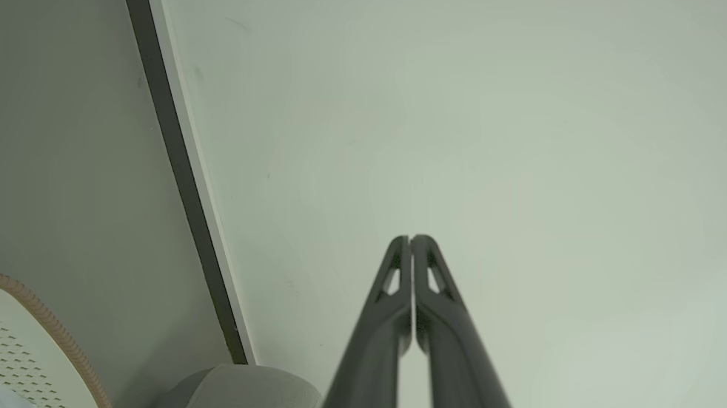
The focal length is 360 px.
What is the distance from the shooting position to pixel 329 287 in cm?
88.4

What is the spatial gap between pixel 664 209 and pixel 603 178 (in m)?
0.163

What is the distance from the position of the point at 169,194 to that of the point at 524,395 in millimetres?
1046

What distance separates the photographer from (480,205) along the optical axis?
2.437 feet

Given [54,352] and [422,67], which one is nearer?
[54,352]

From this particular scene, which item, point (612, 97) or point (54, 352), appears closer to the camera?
point (54, 352)

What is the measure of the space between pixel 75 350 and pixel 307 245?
0.490m

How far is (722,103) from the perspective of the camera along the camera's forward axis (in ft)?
1.927

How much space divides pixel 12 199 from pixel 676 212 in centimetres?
112.8

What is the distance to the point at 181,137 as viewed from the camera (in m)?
0.758

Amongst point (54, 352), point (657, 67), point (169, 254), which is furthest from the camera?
point (169, 254)

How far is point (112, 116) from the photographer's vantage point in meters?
0.641

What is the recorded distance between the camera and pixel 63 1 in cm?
54.9

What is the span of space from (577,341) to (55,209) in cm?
109.6

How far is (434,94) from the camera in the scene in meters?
0.663

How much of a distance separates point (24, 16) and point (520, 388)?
1.255 meters

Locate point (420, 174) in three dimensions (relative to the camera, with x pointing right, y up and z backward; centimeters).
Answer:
(11.9, 6.0, -73.2)

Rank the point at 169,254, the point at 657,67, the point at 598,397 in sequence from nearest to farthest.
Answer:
the point at 657,67, the point at 169,254, the point at 598,397

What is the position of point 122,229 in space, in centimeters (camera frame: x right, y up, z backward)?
(-41.9, -4.5, -66.5)

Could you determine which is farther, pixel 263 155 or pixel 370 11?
pixel 263 155

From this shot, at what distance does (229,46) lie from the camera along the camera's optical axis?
26.79 inches

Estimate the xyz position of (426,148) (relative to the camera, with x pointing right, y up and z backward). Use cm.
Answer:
(12.5, 11.0, -70.8)

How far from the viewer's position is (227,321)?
3.161 ft
